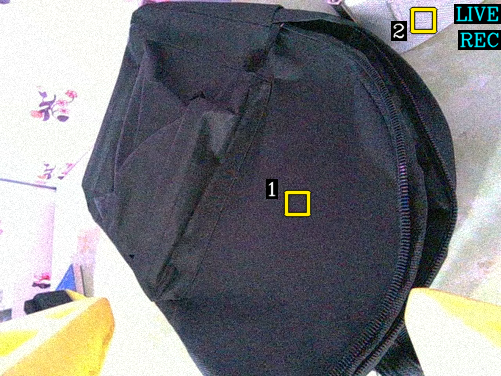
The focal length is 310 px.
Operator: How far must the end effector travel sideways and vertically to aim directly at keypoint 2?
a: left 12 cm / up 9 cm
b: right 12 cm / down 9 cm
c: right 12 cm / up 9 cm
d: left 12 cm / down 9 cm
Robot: c
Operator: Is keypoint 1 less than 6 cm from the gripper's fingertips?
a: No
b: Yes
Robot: a
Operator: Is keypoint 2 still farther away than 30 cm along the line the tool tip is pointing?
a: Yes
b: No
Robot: b
